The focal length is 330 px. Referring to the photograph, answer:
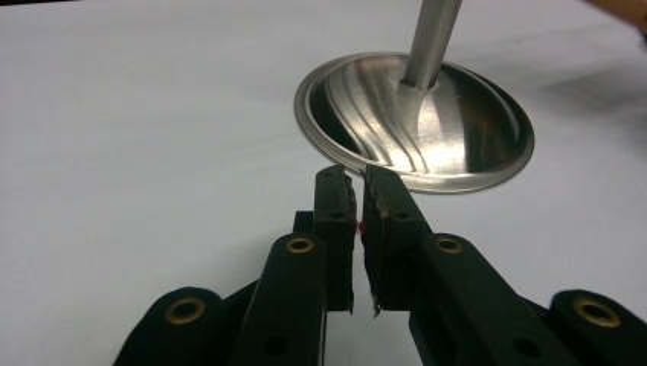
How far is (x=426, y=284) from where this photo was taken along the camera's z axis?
6.8cm

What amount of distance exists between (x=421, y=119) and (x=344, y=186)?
0.407ft

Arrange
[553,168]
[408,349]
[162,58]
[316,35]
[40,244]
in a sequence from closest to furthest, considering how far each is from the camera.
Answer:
[408,349]
[40,244]
[553,168]
[162,58]
[316,35]

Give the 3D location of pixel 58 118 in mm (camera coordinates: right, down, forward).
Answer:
(-152, -38, 189)

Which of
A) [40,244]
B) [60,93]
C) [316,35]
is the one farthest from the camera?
[316,35]

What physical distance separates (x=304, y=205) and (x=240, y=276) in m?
0.044

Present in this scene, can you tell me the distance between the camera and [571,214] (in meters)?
0.159

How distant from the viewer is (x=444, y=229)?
0.149 metres

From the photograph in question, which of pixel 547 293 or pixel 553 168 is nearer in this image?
pixel 547 293

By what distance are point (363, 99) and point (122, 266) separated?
158 millimetres

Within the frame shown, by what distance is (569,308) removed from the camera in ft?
0.185

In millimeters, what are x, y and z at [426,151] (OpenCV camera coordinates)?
(56, -17, 179)

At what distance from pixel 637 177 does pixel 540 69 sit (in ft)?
0.394

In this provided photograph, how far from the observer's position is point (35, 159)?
166 mm

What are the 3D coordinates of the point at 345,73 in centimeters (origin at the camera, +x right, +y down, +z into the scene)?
(1.5, -7.6, 23.0)

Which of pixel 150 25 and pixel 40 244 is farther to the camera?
pixel 150 25

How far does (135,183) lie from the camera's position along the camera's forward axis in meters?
0.158

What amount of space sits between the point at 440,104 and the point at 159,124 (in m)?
0.169

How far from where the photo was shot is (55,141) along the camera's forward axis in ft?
0.577

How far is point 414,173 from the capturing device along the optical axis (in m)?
0.169

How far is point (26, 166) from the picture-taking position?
0.532 feet

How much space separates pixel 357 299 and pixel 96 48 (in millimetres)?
266

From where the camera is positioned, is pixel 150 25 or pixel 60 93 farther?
pixel 150 25
